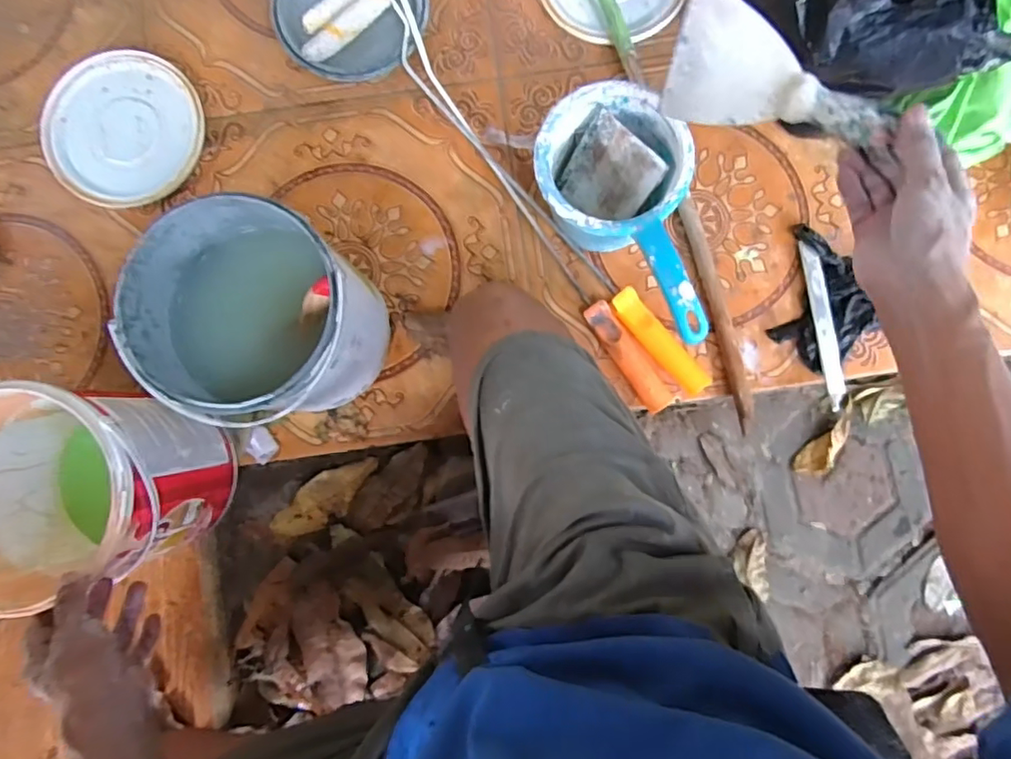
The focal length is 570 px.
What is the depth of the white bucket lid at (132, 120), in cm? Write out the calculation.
Edge pixels: (39, 129), (205, 129)
Real size ≈ 19.0 cm
Apparent size = 205 - 39 = 166 px
Depth = focal length × real size / apparent size = 570 × 19.0 / 166 = 65.2 cm
